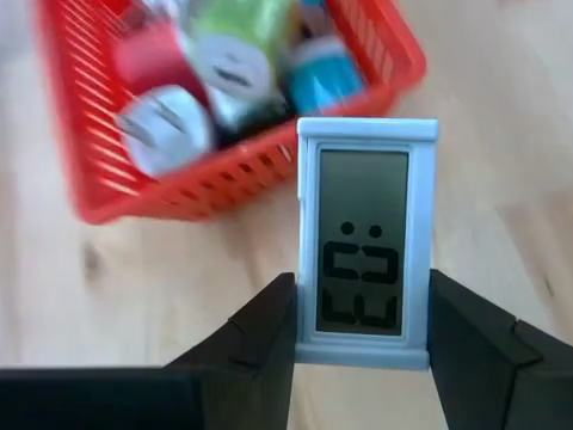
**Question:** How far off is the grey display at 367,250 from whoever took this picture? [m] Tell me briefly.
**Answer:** The depth of the grey display at 367,250 is 0.089 metres.

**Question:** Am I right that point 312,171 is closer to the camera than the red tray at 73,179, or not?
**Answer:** yes

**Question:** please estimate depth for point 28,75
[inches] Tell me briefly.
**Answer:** From where the picture was taken, point 28,75 is about 8.6 inches away.

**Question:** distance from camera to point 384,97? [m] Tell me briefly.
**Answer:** From the lens, point 384,97 is about 0.103 metres away.

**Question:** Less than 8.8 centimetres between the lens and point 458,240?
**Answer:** no

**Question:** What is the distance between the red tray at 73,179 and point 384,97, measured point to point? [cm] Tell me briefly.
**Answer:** The direct distance between the red tray at 73,179 and point 384,97 works out to 9.2 centimetres.

